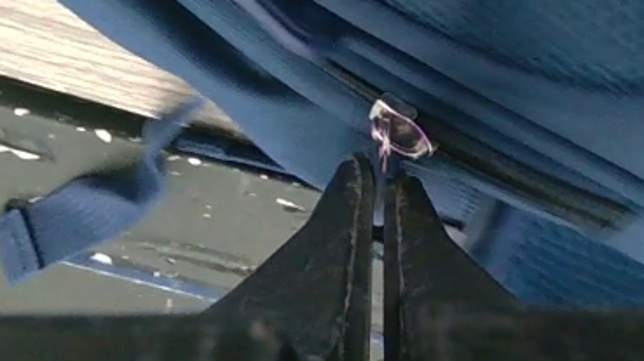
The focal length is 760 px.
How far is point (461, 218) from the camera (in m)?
0.176
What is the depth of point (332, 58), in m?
0.155
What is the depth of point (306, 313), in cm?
7.8
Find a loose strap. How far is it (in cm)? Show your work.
Pixel: (79, 206)
Endpoints: (93, 170), (127, 229)
Size in the image = sqrt((127 - 93)**2 + (229 - 170)**2) = 68 px
Real size ~ 2.4 cm
Depth = focal length * real size / size in the image = 760 * 2.4 / 68 = 26.8 cm
